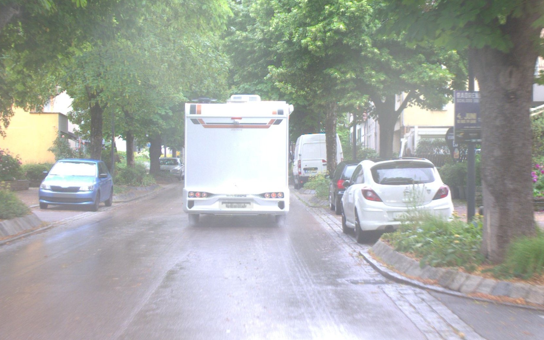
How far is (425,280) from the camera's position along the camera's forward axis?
42.9ft

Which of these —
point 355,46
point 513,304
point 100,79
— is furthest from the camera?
point 100,79

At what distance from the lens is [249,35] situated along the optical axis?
3330cm

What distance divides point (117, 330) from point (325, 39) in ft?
71.6

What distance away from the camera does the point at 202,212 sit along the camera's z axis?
23.0 meters

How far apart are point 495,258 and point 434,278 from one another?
0.86m

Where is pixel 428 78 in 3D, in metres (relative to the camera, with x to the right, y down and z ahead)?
(4.32, -2.51, 30.70)

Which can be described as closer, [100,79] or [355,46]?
[355,46]

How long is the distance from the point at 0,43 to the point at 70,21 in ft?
5.15

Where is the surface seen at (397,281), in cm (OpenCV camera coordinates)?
(155, 136, 1372)

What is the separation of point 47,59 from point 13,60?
1.40 metres

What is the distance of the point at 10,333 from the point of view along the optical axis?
950 centimetres

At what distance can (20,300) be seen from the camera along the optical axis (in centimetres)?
1179

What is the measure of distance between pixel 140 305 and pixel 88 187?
20585 millimetres

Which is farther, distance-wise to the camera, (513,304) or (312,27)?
(312,27)

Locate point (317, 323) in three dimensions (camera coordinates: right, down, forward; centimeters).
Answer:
(41, 139, 1013)

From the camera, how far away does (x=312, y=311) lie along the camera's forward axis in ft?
36.1

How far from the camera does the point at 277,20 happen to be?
106 feet

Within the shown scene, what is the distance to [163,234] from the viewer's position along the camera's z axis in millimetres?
21056

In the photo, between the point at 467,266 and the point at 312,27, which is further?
the point at 312,27

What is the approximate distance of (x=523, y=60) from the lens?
1298cm

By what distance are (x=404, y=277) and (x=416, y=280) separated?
393mm

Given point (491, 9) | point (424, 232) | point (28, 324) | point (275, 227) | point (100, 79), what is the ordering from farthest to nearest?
point (100, 79), point (275, 227), point (424, 232), point (491, 9), point (28, 324)
